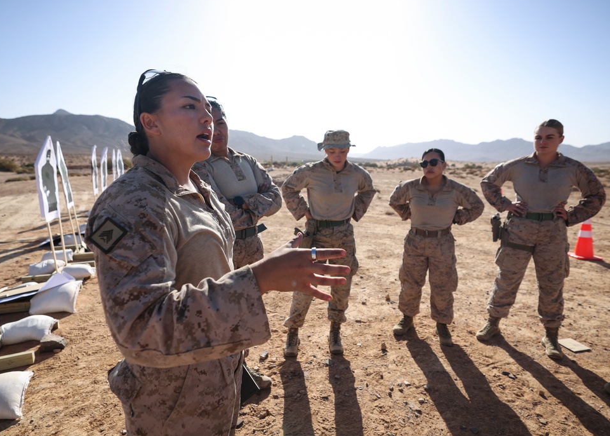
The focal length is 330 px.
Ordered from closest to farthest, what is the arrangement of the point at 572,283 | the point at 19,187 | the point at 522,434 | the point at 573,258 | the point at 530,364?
the point at 522,434 → the point at 530,364 → the point at 572,283 → the point at 573,258 → the point at 19,187

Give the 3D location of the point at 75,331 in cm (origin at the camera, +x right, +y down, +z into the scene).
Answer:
(-294, 146, 431)

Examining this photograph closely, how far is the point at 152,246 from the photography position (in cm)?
106

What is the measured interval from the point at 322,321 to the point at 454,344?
1670 millimetres

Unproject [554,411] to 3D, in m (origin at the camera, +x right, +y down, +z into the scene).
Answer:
(2.22, 1.72, 2.94)

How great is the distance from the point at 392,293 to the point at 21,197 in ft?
58.1

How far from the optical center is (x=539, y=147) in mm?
3838

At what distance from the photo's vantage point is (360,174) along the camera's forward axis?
4.23 m

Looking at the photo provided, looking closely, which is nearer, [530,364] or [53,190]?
[530,364]

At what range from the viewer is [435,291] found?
13.4ft

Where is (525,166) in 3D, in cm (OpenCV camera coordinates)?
(267, -62, 397)

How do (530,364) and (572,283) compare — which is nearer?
(530,364)

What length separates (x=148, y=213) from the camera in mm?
1090

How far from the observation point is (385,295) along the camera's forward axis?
5.37 m

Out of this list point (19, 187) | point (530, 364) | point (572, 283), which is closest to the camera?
point (530, 364)

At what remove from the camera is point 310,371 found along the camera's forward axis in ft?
11.6

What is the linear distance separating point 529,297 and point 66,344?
258 inches

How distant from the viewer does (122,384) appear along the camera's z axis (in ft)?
4.49

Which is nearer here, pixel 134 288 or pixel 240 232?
pixel 134 288

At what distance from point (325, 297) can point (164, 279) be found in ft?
1.78

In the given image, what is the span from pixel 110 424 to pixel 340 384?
2.07 m

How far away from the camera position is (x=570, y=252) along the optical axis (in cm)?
746

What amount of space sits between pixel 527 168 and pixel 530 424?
272 cm
